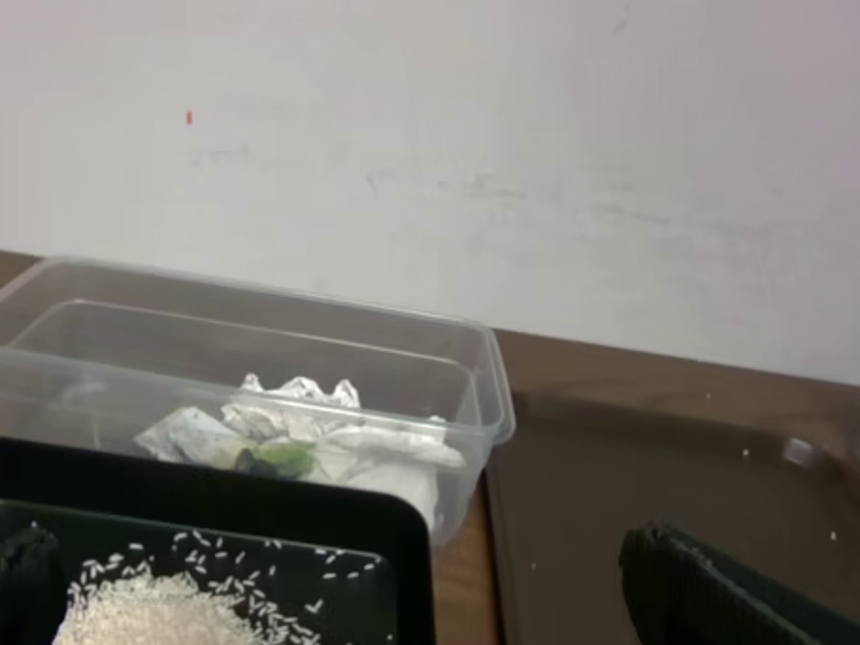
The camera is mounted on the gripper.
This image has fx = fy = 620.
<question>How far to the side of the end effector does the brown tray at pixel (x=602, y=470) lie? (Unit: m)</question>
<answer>0.198 right</answer>
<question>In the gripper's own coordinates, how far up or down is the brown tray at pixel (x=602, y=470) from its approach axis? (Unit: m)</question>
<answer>0.219 down</answer>
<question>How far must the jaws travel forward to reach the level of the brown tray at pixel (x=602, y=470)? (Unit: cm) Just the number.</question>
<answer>30.1</answer>
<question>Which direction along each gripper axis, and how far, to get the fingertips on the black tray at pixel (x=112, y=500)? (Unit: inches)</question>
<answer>5.3 left, 6.8 down, 8.4 forward</answer>
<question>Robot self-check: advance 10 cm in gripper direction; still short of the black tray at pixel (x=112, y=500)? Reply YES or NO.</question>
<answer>YES</answer>
